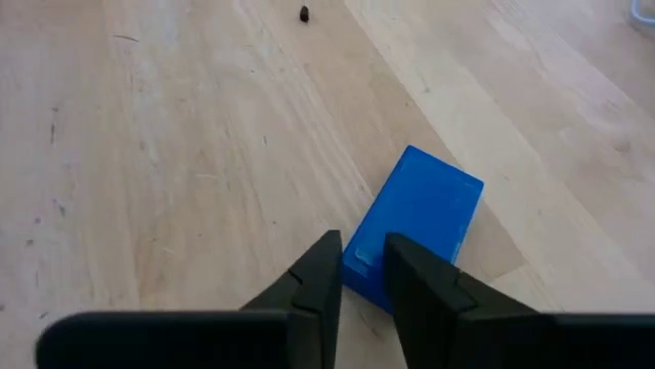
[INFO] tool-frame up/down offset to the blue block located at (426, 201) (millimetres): 12 up
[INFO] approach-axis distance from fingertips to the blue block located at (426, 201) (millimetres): 6
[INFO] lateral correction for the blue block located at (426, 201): right
